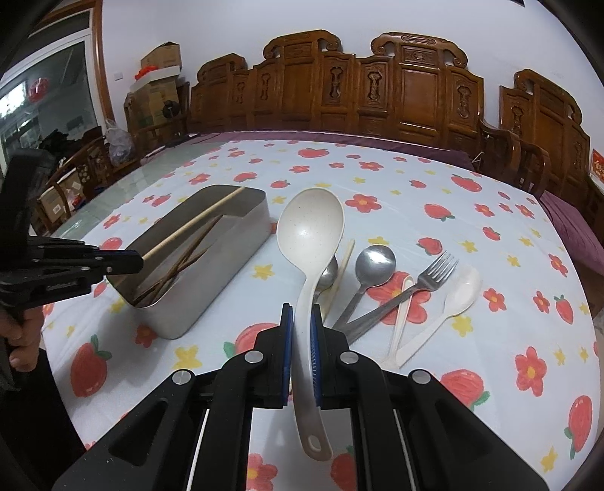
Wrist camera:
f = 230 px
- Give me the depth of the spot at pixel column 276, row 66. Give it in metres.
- 1.125 m
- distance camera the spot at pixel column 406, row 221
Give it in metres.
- 0.312 m
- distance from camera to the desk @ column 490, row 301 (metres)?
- 0.194 m
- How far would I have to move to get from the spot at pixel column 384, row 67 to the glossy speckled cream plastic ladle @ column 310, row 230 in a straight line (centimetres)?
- 128.0 cm
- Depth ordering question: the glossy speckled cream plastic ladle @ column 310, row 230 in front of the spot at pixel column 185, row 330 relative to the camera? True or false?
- True
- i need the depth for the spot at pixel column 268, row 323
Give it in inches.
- 8.3 in
